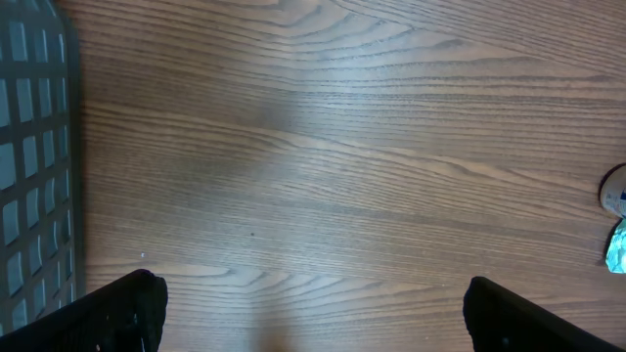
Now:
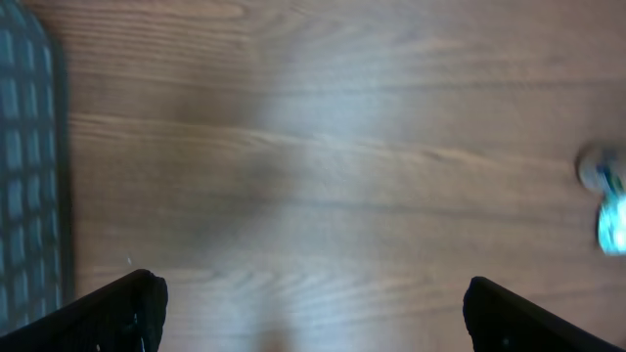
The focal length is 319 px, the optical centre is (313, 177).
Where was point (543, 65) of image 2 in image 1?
[586, 81]
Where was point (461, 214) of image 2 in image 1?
[478, 227]
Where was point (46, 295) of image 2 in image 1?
[62, 293]
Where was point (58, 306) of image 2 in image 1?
[70, 300]
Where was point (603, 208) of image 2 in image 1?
[618, 230]
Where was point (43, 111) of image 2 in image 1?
[58, 106]
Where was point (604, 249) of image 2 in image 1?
[610, 267]
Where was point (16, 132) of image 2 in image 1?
[32, 138]
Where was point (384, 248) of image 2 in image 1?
[398, 255]
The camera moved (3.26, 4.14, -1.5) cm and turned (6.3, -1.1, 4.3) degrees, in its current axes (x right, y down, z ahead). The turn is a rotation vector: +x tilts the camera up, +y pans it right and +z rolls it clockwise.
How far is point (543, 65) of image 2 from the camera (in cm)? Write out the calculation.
Match in image 1: (586, 81)
Lens distortion: small
With the camera's turn undone = (586, 81) rotated by (-6.3, 1.1, -4.3) degrees = (582, 97)
Parallax in x = 582 - 543 = 39 px
Pixels from centre = 582 - 313 = 269 px
Depth = (focal length * move right - pixels from centre * move ahead) / parallax = (319 * 3.26 - 269 * (-1.5)) / 39 = (1039.94 - (-403.5)) / 39 = 1443.44 / 39 = 37.0 cm
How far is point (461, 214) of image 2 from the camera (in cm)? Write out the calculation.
Match in image 1: (478, 227)
Lens distortion: small
With the camera's turn undone = (478, 227) rotated by (-6.3, 1.1, -4.3) degrees = (494, 251)
Parallax in y = 251 - 214 = 37 px
Pixels from centre = 251 - 177 = 74 px
Depth = (focal length * move down - pixels from centre * move ahead) / parallax = (319 * 4.14 - 74 * (-1.5)) / 37 = (1320.66 - (-111)) / 37 = 1431.66 / 37 = 38.7 cm
